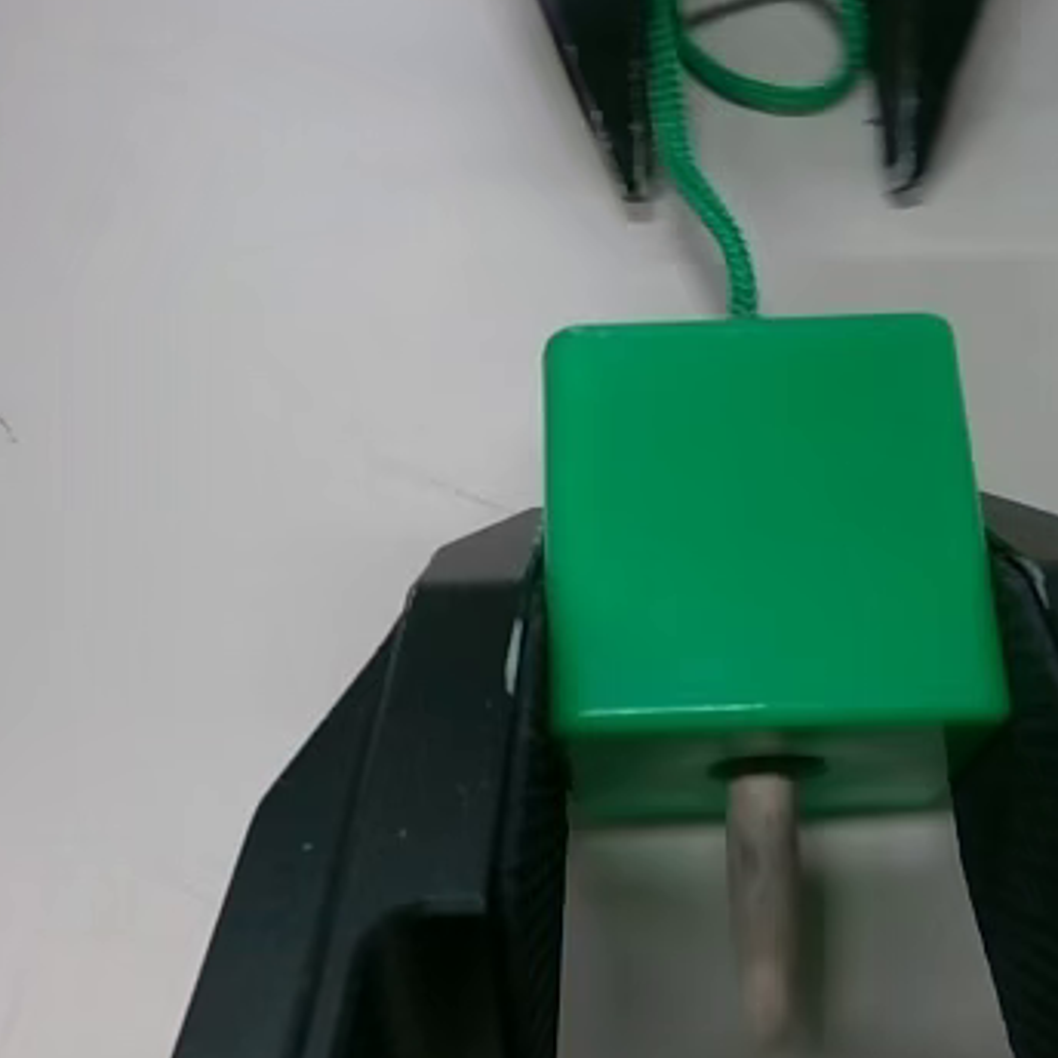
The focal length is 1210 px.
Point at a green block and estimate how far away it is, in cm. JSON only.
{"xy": [767, 567], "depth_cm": 7.6}
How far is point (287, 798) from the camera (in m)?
0.07
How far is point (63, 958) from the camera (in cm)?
9.3
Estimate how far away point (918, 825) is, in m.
0.09
